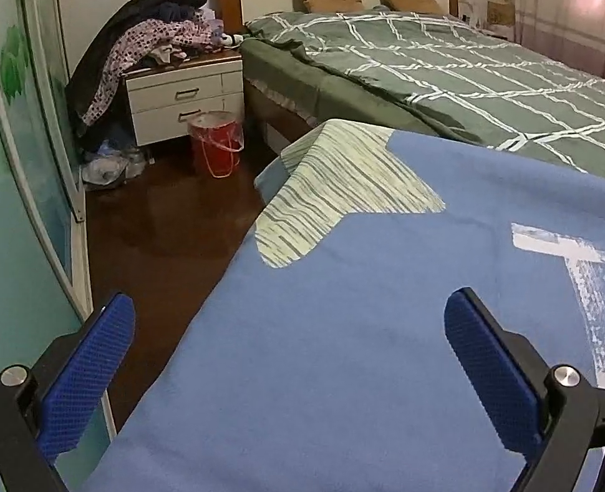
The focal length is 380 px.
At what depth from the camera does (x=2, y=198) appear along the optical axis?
52.0 centimetres

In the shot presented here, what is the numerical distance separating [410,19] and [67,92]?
200.1cm

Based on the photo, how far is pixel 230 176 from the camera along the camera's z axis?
5.887ft

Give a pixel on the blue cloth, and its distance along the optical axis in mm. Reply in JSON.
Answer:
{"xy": [320, 371], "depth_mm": 186}

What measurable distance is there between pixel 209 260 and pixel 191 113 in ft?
2.615

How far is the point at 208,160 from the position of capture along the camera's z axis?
1.713m

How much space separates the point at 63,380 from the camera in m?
0.069

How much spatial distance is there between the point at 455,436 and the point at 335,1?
2.257 m

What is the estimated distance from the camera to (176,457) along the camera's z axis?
0.477 ft

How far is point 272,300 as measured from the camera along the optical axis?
8.66 inches

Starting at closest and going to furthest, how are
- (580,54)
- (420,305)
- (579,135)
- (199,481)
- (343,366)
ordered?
(199,481)
(343,366)
(420,305)
(579,135)
(580,54)

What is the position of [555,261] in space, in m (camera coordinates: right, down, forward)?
(0.188, 0.018, 0.241)

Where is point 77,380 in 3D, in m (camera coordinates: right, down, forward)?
(-0.052, 0.033, 0.075)

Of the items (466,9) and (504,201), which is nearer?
(504,201)

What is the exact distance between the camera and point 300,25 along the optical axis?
1677 millimetres

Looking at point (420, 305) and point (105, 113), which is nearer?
point (420, 305)

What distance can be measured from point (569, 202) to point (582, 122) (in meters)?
1.066

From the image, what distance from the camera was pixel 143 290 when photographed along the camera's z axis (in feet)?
4.089
